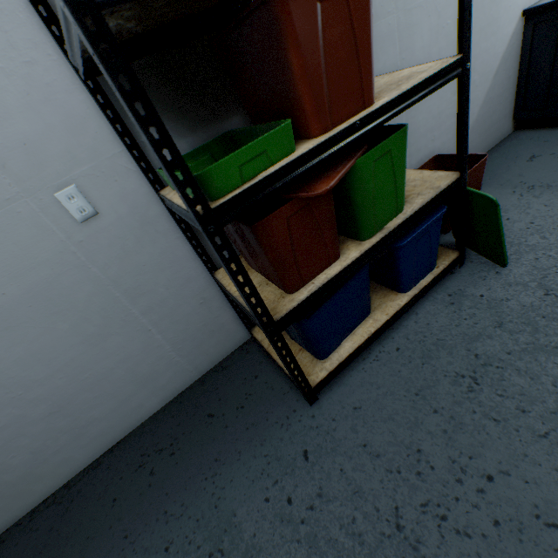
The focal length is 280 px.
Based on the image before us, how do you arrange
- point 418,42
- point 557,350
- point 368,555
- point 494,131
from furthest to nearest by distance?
point 494,131 → point 418,42 → point 557,350 → point 368,555

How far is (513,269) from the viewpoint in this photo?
58.3 inches

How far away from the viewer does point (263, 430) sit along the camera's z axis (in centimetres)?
132

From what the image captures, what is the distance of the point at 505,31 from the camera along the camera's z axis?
205cm

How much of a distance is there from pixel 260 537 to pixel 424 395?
0.84 m

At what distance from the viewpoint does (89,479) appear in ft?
4.81

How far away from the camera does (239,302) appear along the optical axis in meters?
1.19

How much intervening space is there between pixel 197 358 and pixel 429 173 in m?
1.63

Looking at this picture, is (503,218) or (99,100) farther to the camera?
(503,218)

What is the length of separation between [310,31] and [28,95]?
0.94 metres

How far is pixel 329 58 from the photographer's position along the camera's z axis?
806 millimetres

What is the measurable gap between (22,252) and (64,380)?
630 millimetres

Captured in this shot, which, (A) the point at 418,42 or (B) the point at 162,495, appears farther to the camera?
(A) the point at 418,42

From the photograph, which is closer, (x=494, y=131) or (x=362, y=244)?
(x=362, y=244)

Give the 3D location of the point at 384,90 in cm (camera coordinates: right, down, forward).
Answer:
(41, -73, 108)

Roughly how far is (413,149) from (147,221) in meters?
1.84

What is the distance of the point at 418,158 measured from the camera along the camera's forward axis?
6.71 feet

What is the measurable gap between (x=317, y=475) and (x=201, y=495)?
52cm

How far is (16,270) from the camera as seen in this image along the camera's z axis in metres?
1.07

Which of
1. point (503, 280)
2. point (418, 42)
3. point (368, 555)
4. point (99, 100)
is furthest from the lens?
point (418, 42)

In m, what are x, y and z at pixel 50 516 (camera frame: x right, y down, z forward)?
(-1.14, 1.18, 1.39)

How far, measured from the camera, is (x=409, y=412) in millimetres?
1152

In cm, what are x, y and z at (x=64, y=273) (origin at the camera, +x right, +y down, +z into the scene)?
(-89, -2, 116)
